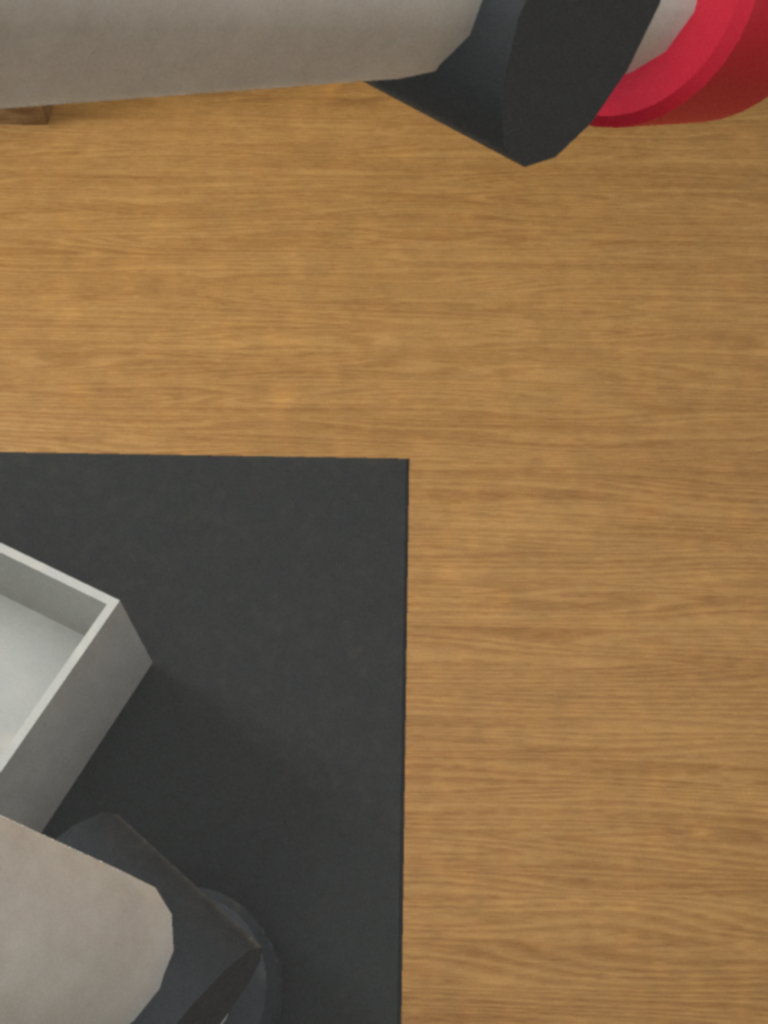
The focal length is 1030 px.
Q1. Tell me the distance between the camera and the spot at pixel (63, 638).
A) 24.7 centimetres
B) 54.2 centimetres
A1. B

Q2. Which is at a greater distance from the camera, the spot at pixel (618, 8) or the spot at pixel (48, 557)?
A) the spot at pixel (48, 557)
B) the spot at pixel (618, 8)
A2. A

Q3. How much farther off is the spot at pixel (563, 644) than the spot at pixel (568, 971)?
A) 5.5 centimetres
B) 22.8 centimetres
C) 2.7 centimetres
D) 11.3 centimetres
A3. B

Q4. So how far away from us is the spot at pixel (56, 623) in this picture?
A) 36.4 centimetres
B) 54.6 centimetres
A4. B

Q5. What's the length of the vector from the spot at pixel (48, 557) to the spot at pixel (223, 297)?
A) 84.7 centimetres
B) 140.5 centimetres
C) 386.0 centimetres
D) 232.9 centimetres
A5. B

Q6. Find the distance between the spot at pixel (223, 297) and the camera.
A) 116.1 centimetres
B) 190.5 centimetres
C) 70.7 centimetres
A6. B

